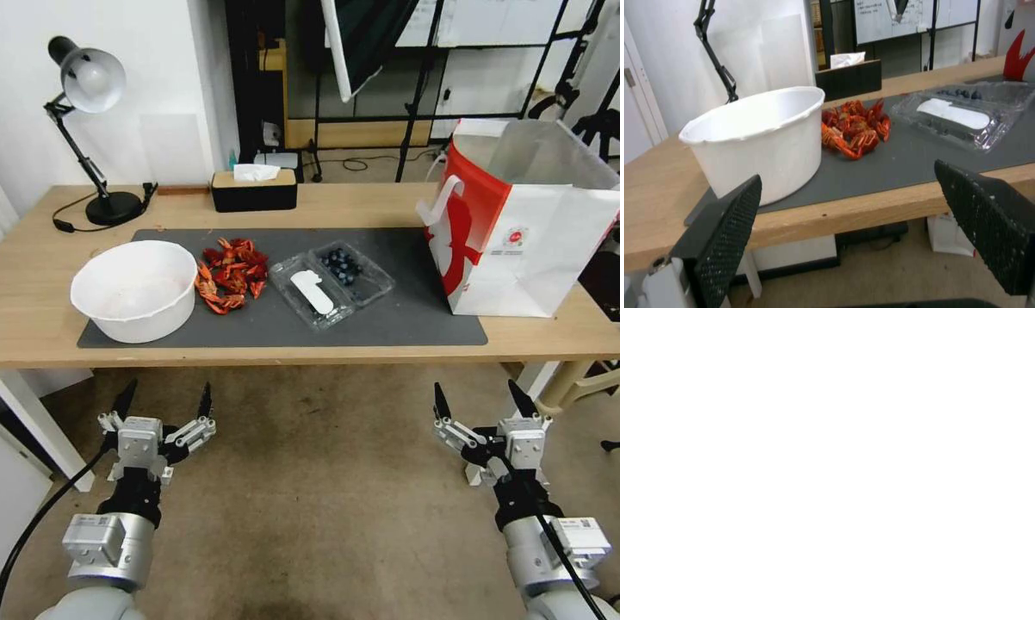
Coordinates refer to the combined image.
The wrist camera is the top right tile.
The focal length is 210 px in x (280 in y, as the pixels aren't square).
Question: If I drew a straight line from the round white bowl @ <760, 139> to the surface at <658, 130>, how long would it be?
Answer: Estimated: 73.6 cm.

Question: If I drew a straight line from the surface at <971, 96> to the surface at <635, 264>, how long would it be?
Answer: Estimated: 64.6 cm.

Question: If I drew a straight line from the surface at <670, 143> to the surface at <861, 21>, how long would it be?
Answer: Estimated: 216.3 cm.

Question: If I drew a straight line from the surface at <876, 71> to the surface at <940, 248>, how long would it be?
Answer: Estimated: 86.7 cm.

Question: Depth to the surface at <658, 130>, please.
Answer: About 75.0 cm.

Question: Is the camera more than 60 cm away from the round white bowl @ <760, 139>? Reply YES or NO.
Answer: NO

